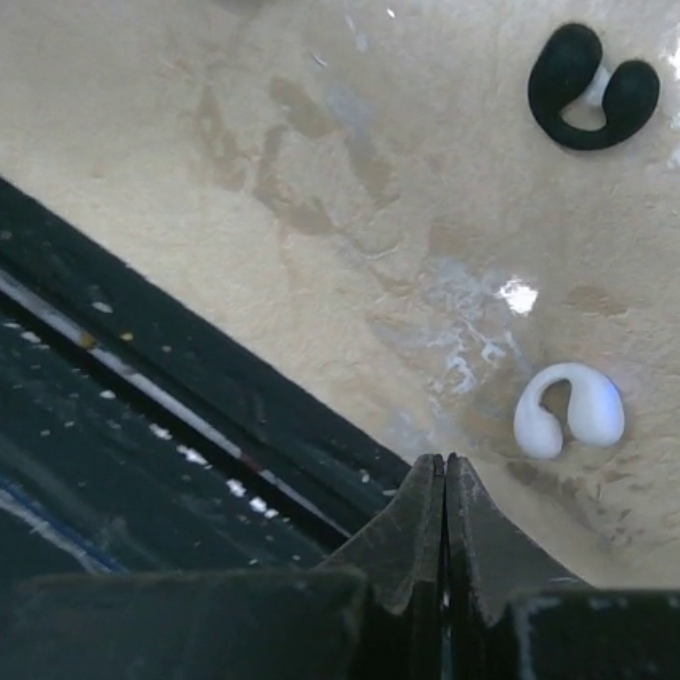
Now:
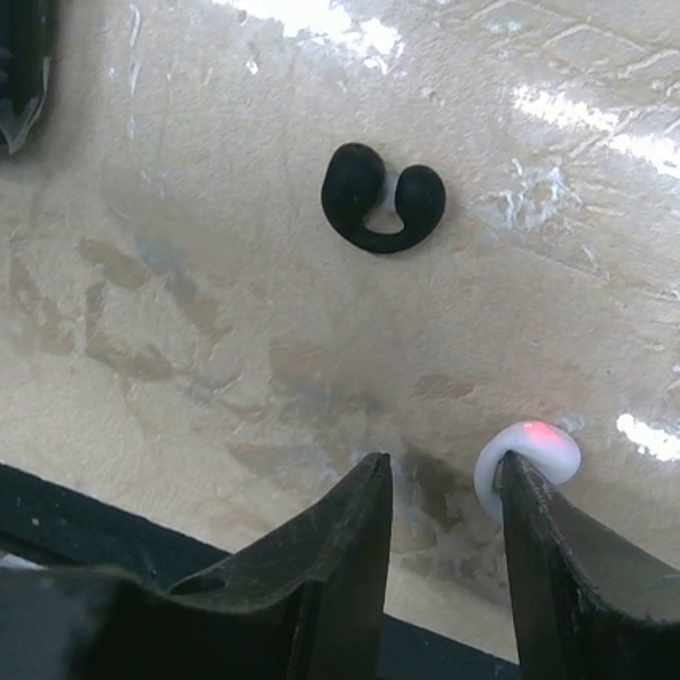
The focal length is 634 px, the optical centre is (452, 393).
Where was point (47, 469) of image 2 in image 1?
[193, 298]
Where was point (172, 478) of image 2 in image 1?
[306, 333]
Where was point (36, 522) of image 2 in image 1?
[167, 348]
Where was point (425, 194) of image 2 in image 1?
[640, 94]
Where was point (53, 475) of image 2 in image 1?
[197, 306]
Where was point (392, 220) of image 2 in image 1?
[592, 116]
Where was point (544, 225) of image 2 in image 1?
out of view
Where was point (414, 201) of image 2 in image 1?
[626, 99]
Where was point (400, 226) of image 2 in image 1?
[600, 124]
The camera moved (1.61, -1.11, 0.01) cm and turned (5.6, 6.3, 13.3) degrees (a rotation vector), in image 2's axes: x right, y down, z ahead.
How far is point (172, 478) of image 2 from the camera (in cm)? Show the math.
Match in image 1: (306, 333)
Lens distortion: small
With the camera's turn undone = (306, 333) rotated by (-5.6, -6.3, -13.3) degrees = (228, 438)
Shift in x = 228 − 172 = 56 px
Pixels from centre = 228 − 452 = -224 px
Depth = (focal length × move right − pixels from centre × move ahead) / shift = (634 × 1.61 − (-224) × 0.01) / 56 = (1020.74 − (-2.24)) / 56 = 1022.98 / 56 = 18.3 cm
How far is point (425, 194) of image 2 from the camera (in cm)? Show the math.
Match in image 1: (640, 94)
Lens distortion: small
With the camera's turn undone = (640, 94) rotated by (-5.6, -6.3, -13.3) degrees = (499, 146)
Shift in x = 499 − 425 = 74 px
Pixels from centre = 499 − 452 = 47 px
Depth = (focal length × move right − pixels from centre × move ahead) / shift = (634 × 1.61 − 47 × 0.01) / 74 = (1020.74 − 0.47) / 74 = 1020.27 / 74 = 13.8 cm
